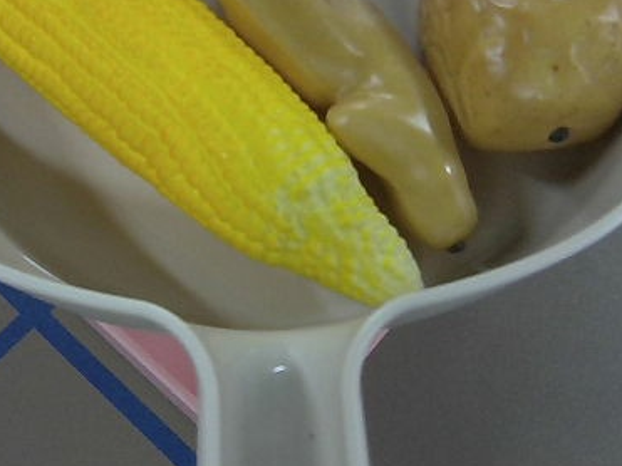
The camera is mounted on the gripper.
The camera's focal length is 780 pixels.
Operator: What's the range from the camera to the knobbly ginger root at pixel (349, 62) in meters? Digits only.
Robot: 0.173
Operator: How far into the scene is the brown potato at pixel (525, 4), counting from the camera in meters? Digits only.
Robot: 0.167
Operator: Which one is deeper in the image, the spot at (342, 51) or the spot at (528, 418)?
Robot: spot at (528, 418)
Operator: Need depth of the spot at (121, 367) from the camera. I need it in meters. Digits only.
Robot: 0.368
Operator: How far off is the knobbly ginger root at pixel (349, 62) from the brown potato at pixel (525, 4) in meters? Digits only.
Robot: 0.038
Operator: Which is the more distant of the dustpan handle at pixel (282, 448) and the yellow corn cob at pixel (141, 71)?
Robot: yellow corn cob
